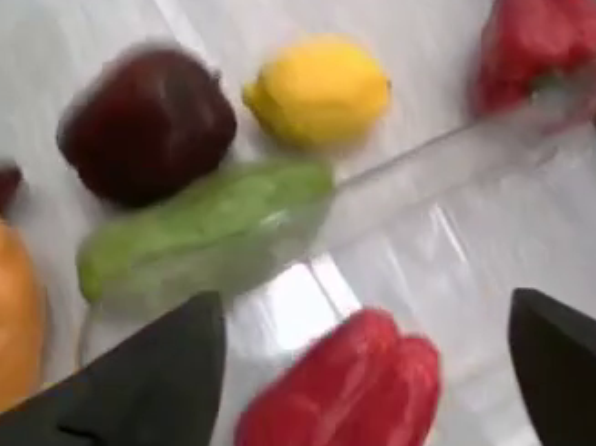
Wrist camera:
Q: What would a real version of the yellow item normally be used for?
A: It is used to add sour juice or flavour to food and drinks.
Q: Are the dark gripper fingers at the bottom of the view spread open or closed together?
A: Spread open
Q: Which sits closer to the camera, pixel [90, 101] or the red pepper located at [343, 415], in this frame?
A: the red pepper located at [343, 415]
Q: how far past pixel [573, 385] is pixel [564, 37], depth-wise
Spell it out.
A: one hundred ninety-two millimetres
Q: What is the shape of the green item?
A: Long and roughly cylindrical
